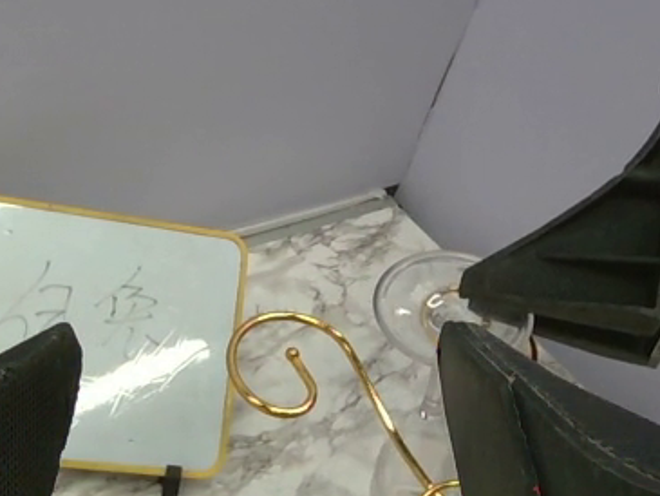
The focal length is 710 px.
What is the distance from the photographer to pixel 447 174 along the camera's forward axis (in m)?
0.976

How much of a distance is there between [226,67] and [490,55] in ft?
1.153

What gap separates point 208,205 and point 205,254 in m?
0.198

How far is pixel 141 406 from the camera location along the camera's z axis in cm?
57.6

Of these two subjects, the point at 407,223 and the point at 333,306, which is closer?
the point at 333,306

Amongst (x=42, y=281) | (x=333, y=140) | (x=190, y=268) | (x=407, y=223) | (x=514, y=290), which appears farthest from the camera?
(x=407, y=223)

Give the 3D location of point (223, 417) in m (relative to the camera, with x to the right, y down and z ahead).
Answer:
(-0.091, 0.143, 0.595)

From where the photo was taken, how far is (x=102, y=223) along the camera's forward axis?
601 mm

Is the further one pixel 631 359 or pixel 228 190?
pixel 228 190

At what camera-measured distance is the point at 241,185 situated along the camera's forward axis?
0.825m

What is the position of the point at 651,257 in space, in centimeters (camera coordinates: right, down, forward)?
(12.5, 0.4, 28.2)

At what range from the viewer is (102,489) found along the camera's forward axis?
56.9 cm

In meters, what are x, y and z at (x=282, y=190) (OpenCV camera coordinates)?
(-0.060, -0.071, 0.882)

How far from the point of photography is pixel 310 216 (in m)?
0.917

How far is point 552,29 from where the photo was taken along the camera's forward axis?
0.801 metres

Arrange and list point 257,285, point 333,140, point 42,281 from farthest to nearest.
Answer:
1. point 333,140
2. point 257,285
3. point 42,281

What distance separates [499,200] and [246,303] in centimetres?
36.1

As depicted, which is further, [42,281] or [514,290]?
[42,281]

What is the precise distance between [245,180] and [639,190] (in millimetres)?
577

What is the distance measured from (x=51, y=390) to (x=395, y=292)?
0.725ft

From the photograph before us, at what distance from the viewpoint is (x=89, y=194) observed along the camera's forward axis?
689 millimetres

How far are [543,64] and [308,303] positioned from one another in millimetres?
382

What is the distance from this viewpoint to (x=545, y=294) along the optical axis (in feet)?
0.979
